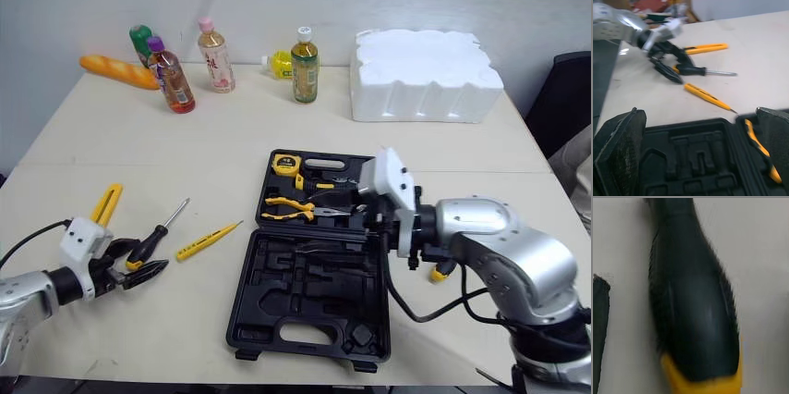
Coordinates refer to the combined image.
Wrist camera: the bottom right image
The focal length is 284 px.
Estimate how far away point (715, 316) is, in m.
0.08
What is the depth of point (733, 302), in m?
0.09
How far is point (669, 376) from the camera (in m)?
0.08
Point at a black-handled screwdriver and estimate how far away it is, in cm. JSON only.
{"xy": [691, 320], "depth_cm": 7.5}
